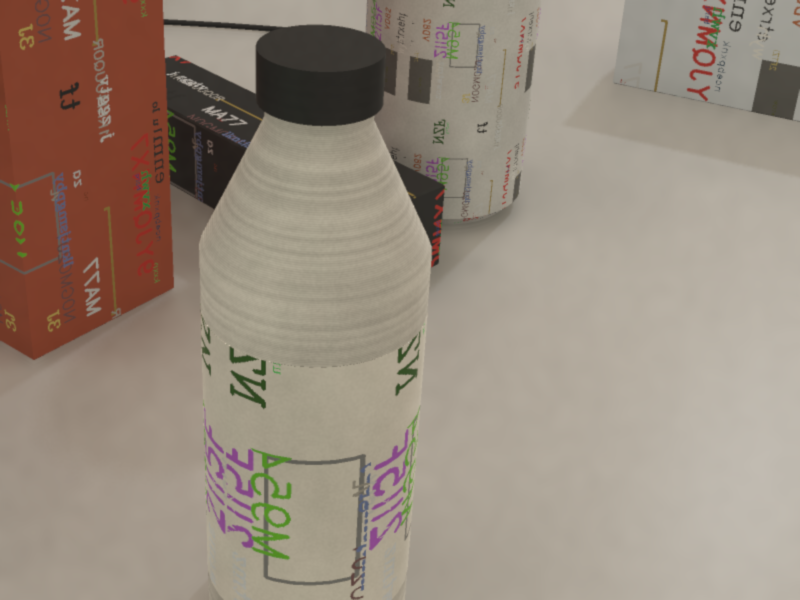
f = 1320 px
Q: Between the spot at pixel (466, 214) and the bottle at (313, 336), which is at greater depth?
a. the bottle at (313, 336) b. the spot at pixel (466, 214)
A: b. the spot at pixel (466, 214)
Q: What's nearer the camera in this picture, the spot at pixel (357, 22) or the spot at pixel (226, 590)?
a. the spot at pixel (357, 22) b. the spot at pixel (226, 590)
A: b. the spot at pixel (226, 590)
Q: What distance is the spot at pixel (769, 392) from the camera at?
a. 10.0 in b. 5.1 in c. 2.6 in d. 19.6 in
A: d. 19.6 in
